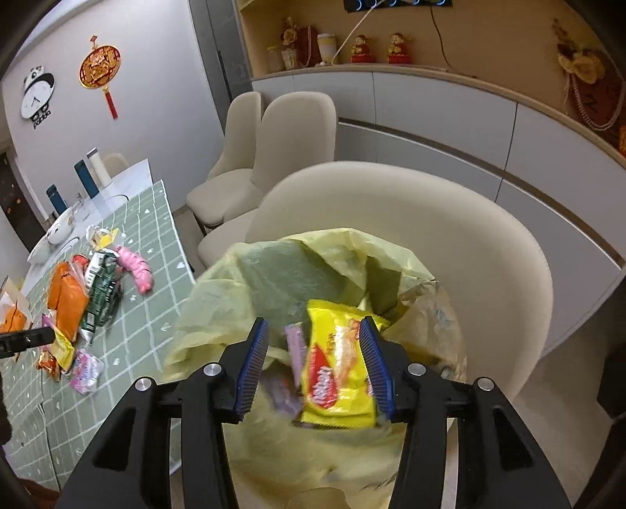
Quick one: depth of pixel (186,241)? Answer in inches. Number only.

67.0

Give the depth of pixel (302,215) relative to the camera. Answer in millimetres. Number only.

245

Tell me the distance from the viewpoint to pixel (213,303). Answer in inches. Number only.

7.0

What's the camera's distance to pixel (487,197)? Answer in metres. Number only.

0.482

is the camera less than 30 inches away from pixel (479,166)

yes

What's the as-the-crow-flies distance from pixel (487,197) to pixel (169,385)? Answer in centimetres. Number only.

68.0

